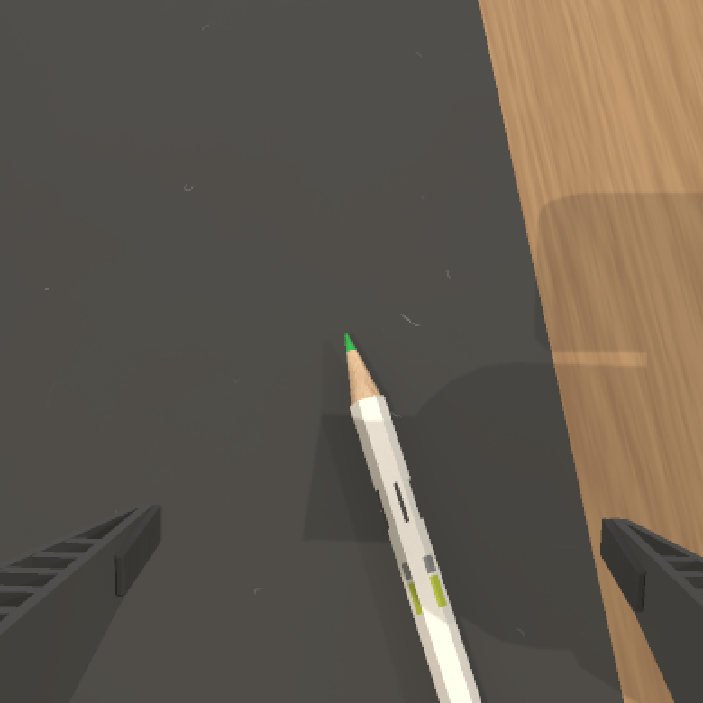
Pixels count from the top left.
how much the gripper must go left-right, up-down and front-back for touching the pencil?
Approximately 0.3 in right, 1.4 in down and 3.0 in forward.
how much the gripper must go left-right, up-down and front-back for touching point (685,298)?
Approximately 3.6 in right, 1.0 in up and 4.6 in forward.
how much the gripper must go left-right, up-down and front-back for touching point (341,152)?
Approximately 0.6 in left, 2.7 in up and 5.4 in forward.
